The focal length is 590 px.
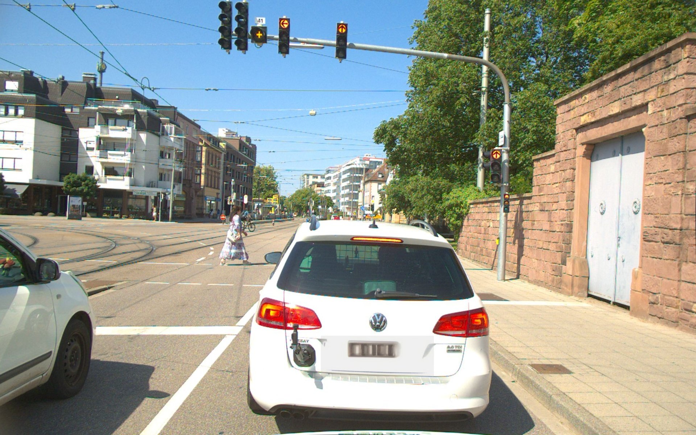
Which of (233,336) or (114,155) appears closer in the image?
(233,336)

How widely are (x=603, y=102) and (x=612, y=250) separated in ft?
8.46

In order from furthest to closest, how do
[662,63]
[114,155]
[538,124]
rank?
[114,155] → [538,124] → [662,63]

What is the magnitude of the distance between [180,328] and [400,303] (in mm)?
4629

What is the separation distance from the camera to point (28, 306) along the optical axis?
3993mm

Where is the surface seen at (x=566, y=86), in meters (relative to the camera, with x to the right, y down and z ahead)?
(8.46, -4.84, 23.27)

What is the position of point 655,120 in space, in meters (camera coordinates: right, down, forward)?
(4.56, -1.34, 8.85)

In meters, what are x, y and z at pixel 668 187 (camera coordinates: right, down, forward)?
(4.52, -0.36, 8.40)

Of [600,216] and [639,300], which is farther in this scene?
[600,216]

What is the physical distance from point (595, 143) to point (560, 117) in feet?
4.59

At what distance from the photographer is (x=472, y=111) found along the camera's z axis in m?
26.3

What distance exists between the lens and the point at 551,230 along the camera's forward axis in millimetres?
13142

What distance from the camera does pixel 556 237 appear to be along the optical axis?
12.6 meters

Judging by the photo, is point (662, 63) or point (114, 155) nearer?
point (662, 63)

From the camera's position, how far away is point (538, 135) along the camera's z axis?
20.6 m

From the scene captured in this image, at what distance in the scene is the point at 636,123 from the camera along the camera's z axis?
9579 millimetres

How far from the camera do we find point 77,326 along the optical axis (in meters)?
4.73

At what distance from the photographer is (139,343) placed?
667cm

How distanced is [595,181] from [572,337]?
5230 millimetres

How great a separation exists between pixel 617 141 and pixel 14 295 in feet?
32.8

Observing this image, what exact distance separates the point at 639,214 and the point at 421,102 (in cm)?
1808

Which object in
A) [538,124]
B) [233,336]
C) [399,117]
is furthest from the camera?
[399,117]

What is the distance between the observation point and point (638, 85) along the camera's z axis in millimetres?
9335
